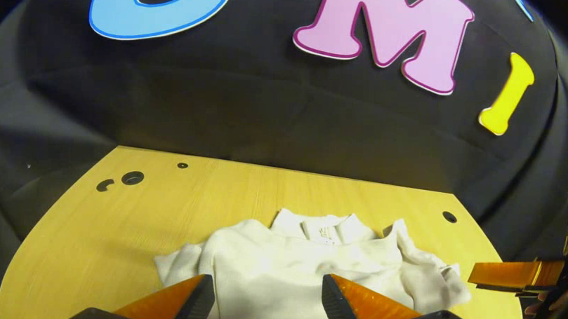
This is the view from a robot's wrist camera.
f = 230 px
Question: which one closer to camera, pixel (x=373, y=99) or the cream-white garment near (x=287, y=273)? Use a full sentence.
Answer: Of pixel (x=373, y=99) and the cream-white garment near (x=287, y=273), the one in front from the camera's view is the cream-white garment near (x=287, y=273).

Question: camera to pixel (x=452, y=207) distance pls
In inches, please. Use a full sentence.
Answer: Seen from the camera, pixel (x=452, y=207) lies at a depth of 21.8 inches.

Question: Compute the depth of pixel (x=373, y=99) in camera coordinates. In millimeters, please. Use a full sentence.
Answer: The distance between the lens and pixel (x=373, y=99) is 414 millimeters.

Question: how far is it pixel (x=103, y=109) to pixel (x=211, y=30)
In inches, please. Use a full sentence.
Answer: Pixel (x=103, y=109) and pixel (x=211, y=30) are 13.1 inches apart.

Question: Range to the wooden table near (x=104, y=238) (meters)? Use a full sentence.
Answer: From the viewpoint of this photo, the wooden table near (x=104, y=238) is 0.268 meters away.

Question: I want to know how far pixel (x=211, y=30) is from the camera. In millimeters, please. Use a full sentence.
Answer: The camera is separated from pixel (x=211, y=30) by 316 millimeters.

